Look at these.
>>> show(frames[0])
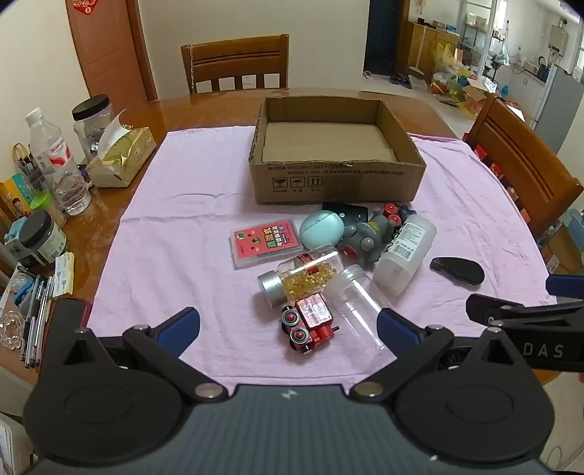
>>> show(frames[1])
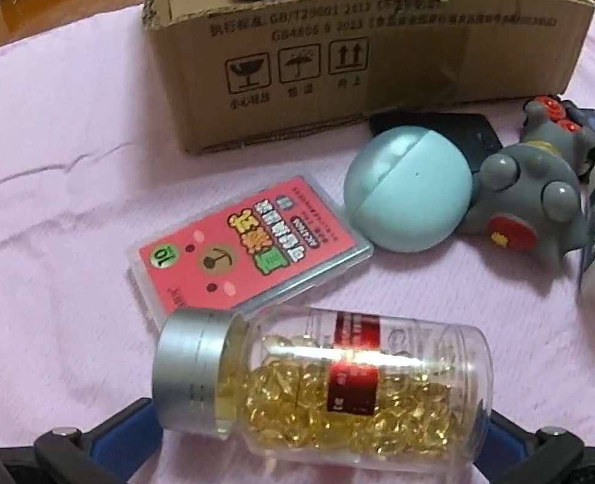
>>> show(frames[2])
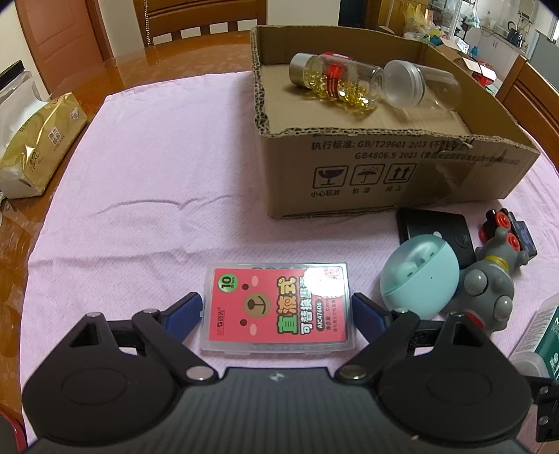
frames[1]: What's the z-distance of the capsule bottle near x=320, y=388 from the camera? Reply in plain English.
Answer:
The distance from the camera to the capsule bottle near x=320, y=388 comes out to 10.8 centimetres.
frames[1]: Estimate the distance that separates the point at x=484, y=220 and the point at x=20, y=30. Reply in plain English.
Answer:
The estimated distance from the point at x=20, y=30 to the point at x=484, y=220 is 46.7 centimetres.
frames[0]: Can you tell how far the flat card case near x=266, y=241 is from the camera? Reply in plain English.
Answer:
The camera is separated from the flat card case near x=266, y=241 by 34.5 centimetres.
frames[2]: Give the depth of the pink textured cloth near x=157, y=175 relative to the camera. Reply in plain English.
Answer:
The camera is separated from the pink textured cloth near x=157, y=175 by 20.4 centimetres.
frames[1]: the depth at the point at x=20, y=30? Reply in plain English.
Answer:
The point at x=20, y=30 is at a depth of 37.1 centimetres.
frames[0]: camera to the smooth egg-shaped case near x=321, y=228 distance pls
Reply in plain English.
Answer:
The camera depth at the smooth egg-shaped case near x=321, y=228 is 33.8 centimetres.
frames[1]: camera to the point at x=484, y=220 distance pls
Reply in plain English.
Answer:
The distance from the camera to the point at x=484, y=220 comes out to 17.6 centimetres.
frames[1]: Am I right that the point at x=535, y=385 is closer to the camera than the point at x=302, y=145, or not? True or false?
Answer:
true
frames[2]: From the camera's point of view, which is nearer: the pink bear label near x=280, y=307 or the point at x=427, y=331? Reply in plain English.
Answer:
Looking at the pink bear label near x=280, y=307 and the point at x=427, y=331, the camera sits closer to the point at x=427, y=331.
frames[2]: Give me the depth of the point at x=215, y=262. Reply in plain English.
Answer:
From where the picture was taken, the point at x=215, y=262 is about 15.3 centimetres away.
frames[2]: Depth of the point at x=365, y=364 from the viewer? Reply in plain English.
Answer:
The point at x=365, y=364 appears at a camera distance of 6.3 centimetres.
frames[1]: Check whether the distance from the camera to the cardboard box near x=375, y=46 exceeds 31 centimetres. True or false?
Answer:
false
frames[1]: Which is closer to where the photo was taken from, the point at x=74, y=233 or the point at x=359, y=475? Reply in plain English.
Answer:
Weighing the point at x=74, y=233 against the point at x=359, y=475 for camera distance, the nearer is the point at x=359, y=475.
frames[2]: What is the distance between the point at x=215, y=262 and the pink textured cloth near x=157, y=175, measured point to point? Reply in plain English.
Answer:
Measured point to point, the point at x=215, y=262 and the pink textured cloth near x=157, y=175 are 10.8 centimetres apart.
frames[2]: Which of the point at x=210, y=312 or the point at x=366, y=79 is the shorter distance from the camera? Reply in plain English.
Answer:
The point at x=210, y=312 and the point at x=366, y=79 differ in depth, and the closer of them is the point at x=210, y=312.
